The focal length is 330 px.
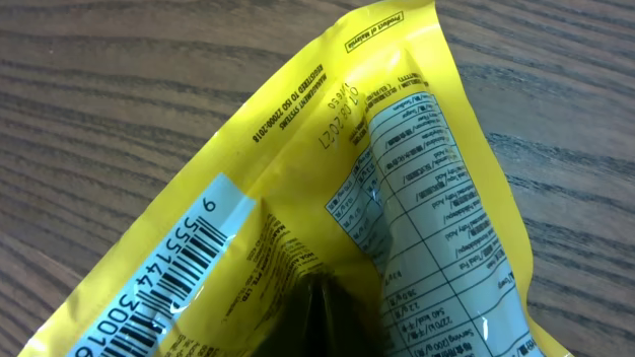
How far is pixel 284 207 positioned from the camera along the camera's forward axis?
0.295 ft

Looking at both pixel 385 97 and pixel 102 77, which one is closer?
pixel 385 97

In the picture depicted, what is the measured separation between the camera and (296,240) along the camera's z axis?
91 millimetres

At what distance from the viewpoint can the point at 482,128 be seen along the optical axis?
0.305 feet

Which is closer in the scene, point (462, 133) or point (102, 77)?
point (462, 133)

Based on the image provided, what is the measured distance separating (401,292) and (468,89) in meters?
0.060

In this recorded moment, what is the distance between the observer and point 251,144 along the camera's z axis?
0.290 ft

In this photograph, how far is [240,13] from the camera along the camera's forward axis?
11.1 centimetres

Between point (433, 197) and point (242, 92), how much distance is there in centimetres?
7.0

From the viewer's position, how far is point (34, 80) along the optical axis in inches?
5.02

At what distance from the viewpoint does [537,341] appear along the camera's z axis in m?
0.085

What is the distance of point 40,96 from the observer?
4.98 inches

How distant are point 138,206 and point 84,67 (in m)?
0.059

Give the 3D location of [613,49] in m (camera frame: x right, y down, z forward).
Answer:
(0.079, -0.035, 0.087)

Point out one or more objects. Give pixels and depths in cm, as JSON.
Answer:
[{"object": "packet", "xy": [299, 166], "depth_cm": 8.9}]

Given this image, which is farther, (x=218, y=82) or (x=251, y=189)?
(x=218, y=82)

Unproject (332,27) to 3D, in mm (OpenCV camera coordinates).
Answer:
(4, -43, 93)

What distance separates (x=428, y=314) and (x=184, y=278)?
0.056m
